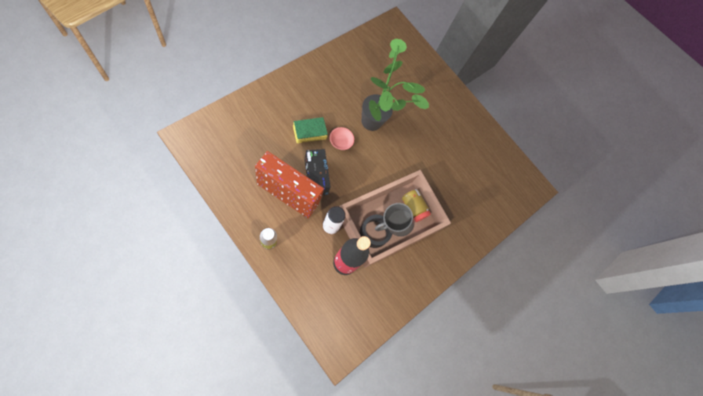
closer to camera (the bottle located at (351, 255) vs the point at (378, 247)) = The bottle located at (351, 255).
closer to camera (the point at (461, 284) vs the point at (415, 239)) = The point at (415, 239).
closer to camera (the point at (508, 278) vs the sponge located at (310, 130)) = The sponge located at (310, 130).
closer to camera (the point at (360, 216) vs the point at (404, 328)) = The point at (360, 216).
